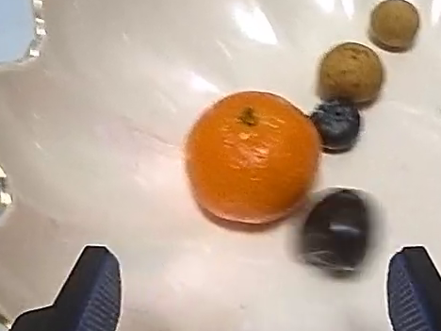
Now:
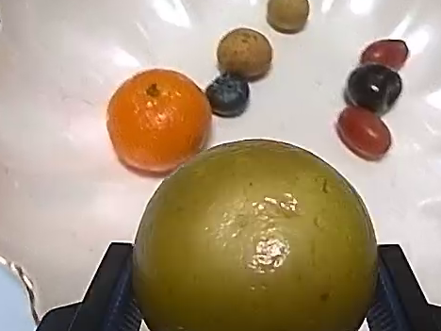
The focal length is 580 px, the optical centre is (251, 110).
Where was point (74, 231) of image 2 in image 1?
[145, 306]
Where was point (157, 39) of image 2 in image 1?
[242, 60]
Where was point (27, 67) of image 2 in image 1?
[80, 91]
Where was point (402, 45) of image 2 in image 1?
out of view
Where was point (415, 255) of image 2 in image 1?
out of view
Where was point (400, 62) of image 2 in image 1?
out of view
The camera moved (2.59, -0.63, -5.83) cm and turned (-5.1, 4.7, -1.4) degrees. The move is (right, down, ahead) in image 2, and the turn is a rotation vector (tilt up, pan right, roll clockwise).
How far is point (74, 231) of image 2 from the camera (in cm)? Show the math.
Match in image 1: (145, 306)
Lens distortion: too large to triangulate
Estimated depth: about 23.2 cm
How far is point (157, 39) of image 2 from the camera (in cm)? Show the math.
Match in image 1: (242, 60)
Lens distortion: small
With the camera's turn undone = (242, 60) rotated by (5.1, -4.7, 1.4) degrees = (196, 6)
Parallax in x = 196 - 157 = 39 px
Pixels from centre = 196 - 251 = -55 px
Depth = (focal length * move right - pixels from centre * move ahead) / parallax = (580 * 2.59 - (-55) * (-5.83)) / 39 = (1502.2 - 320.65) / 39 = 1181.55 / 39 = 30.3 cm
